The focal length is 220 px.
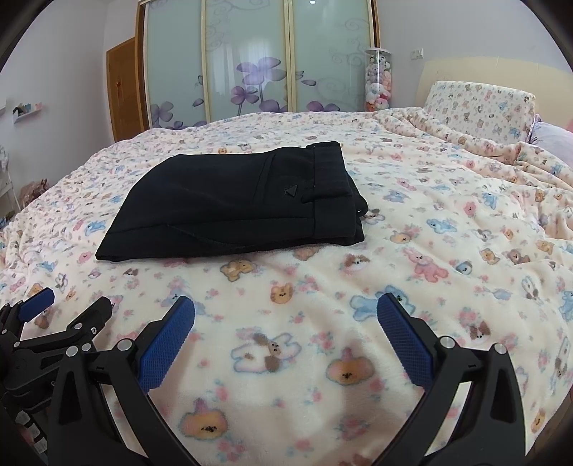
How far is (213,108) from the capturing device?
1.885 metres

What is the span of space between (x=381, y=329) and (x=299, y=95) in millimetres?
2231

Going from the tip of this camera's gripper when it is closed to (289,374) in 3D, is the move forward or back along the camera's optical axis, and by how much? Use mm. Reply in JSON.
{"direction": "back", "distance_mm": 21}

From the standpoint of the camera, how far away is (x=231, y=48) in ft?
5.022

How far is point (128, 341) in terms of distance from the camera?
6.1 centimetres

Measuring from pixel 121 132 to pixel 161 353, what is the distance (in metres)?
3.623

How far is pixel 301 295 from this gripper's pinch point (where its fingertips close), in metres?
0.044

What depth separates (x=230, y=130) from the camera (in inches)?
38.22

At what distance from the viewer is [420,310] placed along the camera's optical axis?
13.5 centimetres

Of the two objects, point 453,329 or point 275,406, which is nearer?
point 275,406

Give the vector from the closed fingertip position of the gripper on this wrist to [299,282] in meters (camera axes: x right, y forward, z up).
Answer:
(0.010, 0.053, -0.004)

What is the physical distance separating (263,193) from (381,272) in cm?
16.4

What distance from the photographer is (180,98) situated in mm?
1794

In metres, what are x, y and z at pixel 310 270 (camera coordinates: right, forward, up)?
(0.021, 0.190, -0.032)

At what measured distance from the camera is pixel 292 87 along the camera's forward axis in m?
1.805

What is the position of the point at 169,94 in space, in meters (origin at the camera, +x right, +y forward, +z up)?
(-1.232, 1.749, 1.466)

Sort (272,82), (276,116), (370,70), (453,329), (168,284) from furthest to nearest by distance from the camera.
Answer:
1. (272,82)
2. (370,70)
3. (276,116)
4. (168,284)
5. (453,329)

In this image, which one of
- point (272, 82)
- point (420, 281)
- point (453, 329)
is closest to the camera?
point (453, 329)

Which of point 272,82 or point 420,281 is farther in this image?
point 272,82

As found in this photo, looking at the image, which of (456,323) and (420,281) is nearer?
(456,323)

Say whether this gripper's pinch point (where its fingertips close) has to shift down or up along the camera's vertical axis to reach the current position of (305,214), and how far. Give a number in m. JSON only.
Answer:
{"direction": "up", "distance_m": 0.056}

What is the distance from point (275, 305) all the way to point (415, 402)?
0.408ft

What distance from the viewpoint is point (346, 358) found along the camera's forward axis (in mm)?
116

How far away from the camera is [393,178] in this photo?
356 millimetres

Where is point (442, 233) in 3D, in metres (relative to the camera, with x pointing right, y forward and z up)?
(0.187, 0.217, 0.000)

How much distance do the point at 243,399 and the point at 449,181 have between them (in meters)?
0.466

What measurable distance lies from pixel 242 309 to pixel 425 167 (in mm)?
467
